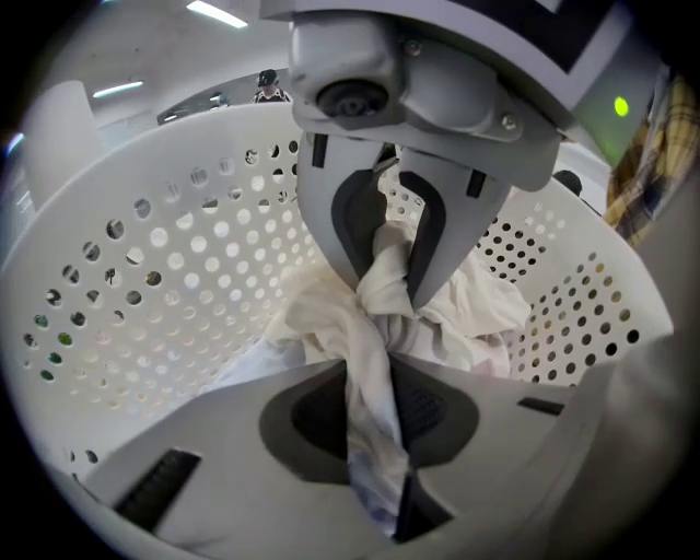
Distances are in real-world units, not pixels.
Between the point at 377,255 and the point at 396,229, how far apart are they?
0.02 m

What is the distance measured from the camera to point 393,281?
8.7 centimetres

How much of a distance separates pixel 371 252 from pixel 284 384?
0.288 feet

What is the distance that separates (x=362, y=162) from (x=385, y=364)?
0.346 feet

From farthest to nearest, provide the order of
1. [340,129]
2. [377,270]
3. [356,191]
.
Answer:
1. [377,270]
2. [356,191]
3. [340,129]

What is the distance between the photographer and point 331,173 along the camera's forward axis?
61 millimetres

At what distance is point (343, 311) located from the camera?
0.11 metres

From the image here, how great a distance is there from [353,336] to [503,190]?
0.10m

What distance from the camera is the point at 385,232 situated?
0.338ft

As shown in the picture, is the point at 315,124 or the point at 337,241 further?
the point at 337,241

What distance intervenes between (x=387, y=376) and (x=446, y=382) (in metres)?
0.04

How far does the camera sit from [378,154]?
0.171 feet

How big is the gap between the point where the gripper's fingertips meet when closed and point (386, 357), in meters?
0.02

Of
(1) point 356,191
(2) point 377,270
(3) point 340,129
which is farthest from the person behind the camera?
(2) point 377,270

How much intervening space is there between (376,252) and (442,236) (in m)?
0.04

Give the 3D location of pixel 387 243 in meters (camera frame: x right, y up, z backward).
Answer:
(0.015, 0.018, -0.096)

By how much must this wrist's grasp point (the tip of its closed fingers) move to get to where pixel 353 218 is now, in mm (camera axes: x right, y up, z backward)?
(-13, 84, 24)

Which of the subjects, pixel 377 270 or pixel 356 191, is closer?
pixel 356 191

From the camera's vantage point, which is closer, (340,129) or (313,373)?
(340,129)

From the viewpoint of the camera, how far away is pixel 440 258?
7.3 centimetres

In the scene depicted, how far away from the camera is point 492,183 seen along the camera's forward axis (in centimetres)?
4.5

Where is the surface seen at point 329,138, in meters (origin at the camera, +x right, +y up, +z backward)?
(-0.012, 0.051, -0.051)

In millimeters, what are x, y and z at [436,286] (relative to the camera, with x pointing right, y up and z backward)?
(41, -7, -86)

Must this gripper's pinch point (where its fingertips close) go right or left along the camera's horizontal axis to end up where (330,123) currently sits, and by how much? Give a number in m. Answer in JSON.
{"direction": "left", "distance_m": 0.019}

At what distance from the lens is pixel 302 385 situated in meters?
0.07

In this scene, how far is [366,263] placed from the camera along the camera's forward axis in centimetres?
10.0
